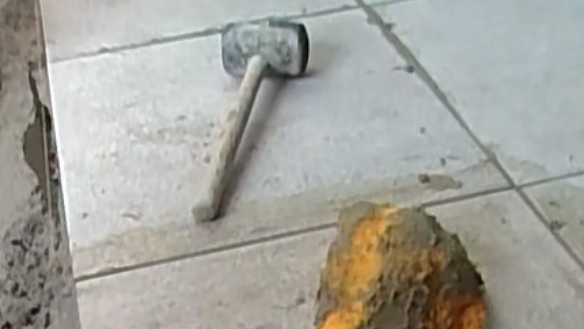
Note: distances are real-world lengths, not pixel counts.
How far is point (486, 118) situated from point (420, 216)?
11.45 inches

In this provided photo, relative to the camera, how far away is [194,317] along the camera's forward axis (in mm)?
649

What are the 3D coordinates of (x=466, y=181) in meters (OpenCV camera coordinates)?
(0.160, 0.017, 0.788)

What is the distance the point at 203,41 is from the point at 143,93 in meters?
0.121

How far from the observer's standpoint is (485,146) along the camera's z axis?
841 mm

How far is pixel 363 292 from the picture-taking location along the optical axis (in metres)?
0.588

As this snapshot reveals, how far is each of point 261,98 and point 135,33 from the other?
22.4 cm

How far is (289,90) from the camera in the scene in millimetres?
928

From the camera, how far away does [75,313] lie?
66.3cm

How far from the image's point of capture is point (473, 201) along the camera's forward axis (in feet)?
2.524

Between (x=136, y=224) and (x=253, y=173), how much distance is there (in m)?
0.131

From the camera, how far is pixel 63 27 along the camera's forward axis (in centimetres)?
111.9

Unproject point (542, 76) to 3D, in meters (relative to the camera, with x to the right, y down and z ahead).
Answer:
(0.275, -0.095, 0.956)

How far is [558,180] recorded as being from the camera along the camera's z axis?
31.23 inches

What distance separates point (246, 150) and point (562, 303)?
34.6 cm

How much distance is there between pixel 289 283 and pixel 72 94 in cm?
40.5

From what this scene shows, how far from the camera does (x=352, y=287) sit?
23.46 inches

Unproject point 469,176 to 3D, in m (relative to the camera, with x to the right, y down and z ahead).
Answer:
(0.164, 0.012, 0.795)
